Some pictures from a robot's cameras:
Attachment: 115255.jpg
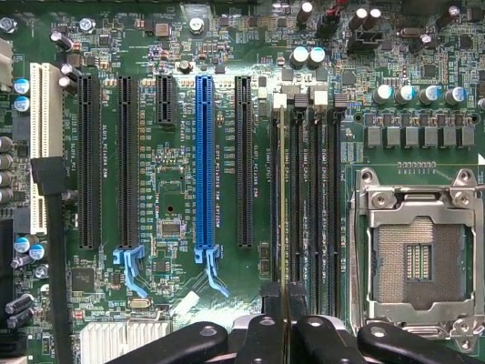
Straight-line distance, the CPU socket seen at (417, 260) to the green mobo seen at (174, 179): 14.0 centimetres.
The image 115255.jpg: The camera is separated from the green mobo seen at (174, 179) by 19.6 centimetres.
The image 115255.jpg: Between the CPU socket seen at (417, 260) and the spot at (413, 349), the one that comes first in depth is the spot at (413, 349).
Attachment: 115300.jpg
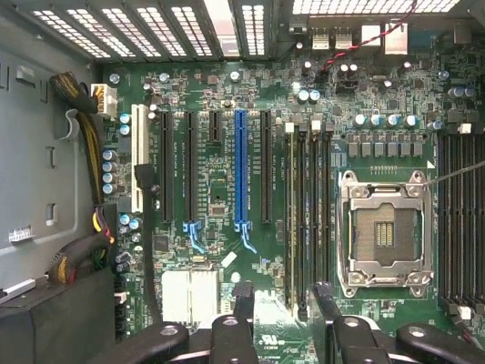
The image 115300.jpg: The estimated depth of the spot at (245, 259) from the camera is 29.6 centimetres.
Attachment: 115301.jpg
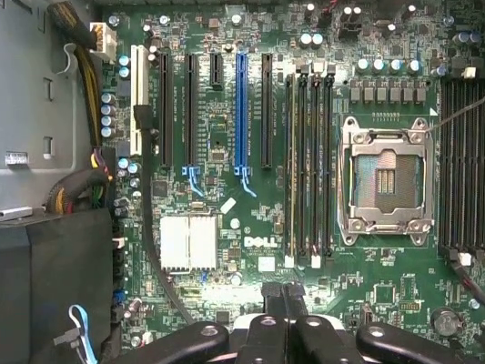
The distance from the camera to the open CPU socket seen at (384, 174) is 28.1 centimetres.
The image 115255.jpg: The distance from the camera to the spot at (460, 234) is 19.1 centimetres.
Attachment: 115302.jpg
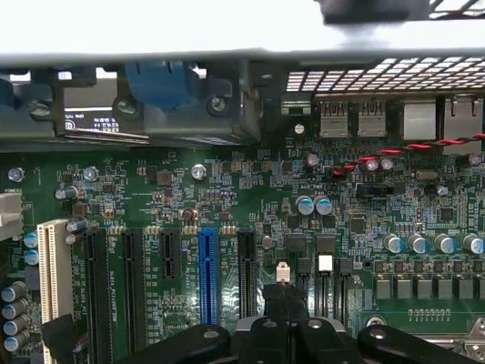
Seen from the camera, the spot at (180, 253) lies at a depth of 19.3 centimetres.
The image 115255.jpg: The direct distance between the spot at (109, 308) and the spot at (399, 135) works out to 18.2 centimetres.
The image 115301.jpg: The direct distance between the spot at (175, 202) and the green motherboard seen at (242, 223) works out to 5.7 centimetres.
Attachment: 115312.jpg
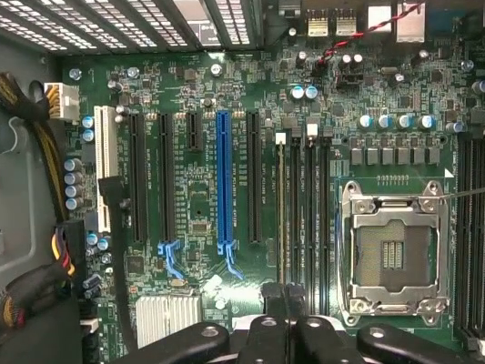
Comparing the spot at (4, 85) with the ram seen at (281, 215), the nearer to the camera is the spot at (4, 85).
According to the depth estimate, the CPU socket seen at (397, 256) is 24.5 centimetres from the camera.
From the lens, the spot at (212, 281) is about 26.0 centimetres away.
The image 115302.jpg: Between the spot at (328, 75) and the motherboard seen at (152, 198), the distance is 11.6 centimetres.
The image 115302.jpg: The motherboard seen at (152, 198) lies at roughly 19.5 centimetres from the camera.
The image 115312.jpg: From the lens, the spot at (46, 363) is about 21.1 centimetres away.
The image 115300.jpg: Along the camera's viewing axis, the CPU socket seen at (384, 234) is 28.5 centimetres out.
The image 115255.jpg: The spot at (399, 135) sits 18.7 centimetres from the camera.
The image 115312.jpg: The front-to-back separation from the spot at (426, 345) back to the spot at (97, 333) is 17.9 centimetres.
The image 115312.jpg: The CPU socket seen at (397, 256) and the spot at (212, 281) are 13.1 centimetres apart.
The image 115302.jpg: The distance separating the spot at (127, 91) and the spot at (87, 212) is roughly 13.7 centimetres.
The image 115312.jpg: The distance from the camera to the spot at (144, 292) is 26.5 centimetres.
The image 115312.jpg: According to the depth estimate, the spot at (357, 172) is 24.4 centimetres from the camera.
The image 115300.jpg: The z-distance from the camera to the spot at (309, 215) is 28.9 centimetres.
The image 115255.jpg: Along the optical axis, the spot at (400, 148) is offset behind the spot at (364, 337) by 9.6 centimetres.
